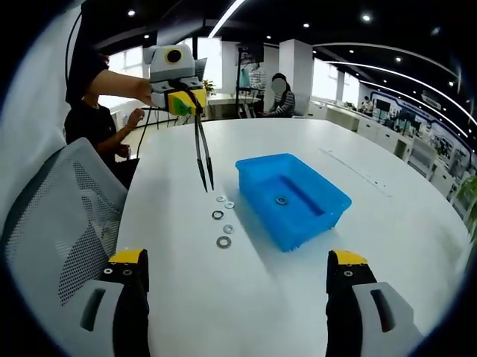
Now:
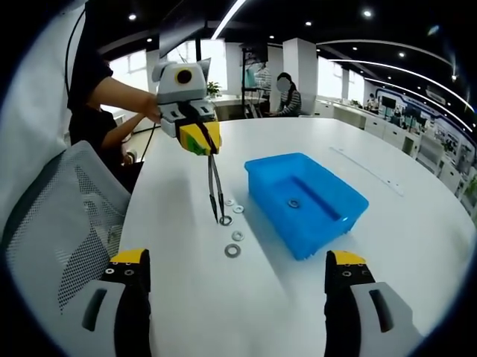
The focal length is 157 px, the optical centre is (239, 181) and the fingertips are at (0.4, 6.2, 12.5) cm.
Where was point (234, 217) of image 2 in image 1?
[225, 212]
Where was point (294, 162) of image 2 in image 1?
[283, 162]
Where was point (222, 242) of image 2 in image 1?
[214, 234]
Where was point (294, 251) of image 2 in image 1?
[280, 243]
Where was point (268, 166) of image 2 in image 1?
[258, 166]
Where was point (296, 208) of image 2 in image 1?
[283, 205]
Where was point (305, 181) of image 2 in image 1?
[293, 180]
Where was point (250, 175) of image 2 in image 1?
[240, 174]
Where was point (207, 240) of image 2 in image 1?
[200, 232]
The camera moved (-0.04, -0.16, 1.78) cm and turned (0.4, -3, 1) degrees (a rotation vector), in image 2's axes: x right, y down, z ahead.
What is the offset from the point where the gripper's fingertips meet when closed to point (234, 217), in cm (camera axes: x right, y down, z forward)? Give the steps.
Same point in image 1: (225, 212)
Lens distortion: small
With the camera's turn undone = (225, 212) rotated by (-0.4, 3, -1) degrees = (234, 213)
Shift in y = 213 - 217 = -4 px, too small to triangulate
Depth by eye ≈ 22.4 cm
Right of the camera = (x - centre x) × depth / focal length = (234 - 239) × 22.4 / 157 = -0.7 cm
Down from the camera = (y - centre y) × depth / focal length = (217 - 181) × 22.4 / 157 = 5.1 cm
Offset = (right, down, depth) - fingertips = (-0.7, 5.1, 22.4) - (0.4, 6.2, 12.5) = (-1.1, -1.1, 9.9) cm
Between the fingers? no
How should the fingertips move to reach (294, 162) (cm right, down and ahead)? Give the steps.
Same point in image 1: (283, 162)
Lens distortion: small
With the camera's turn undone = (283, 162) rotated by (-0.4, 3, -1) degrees = (292, 162)
Shift in x = 292 - 294 = -2 px, too small to triangulate
Depth by eye ≈ 28.4 cm
Right of the camera ≈ 10.4 cm
Down from the camera ≈ -3.7 cm
Offset = (right, down, depth) - fingertips = (10.4, -3.7, 28.4) - (0.4, 6.2, 12.5) = (10.0, -9.9, 15.9) cm
Between the fingers? no
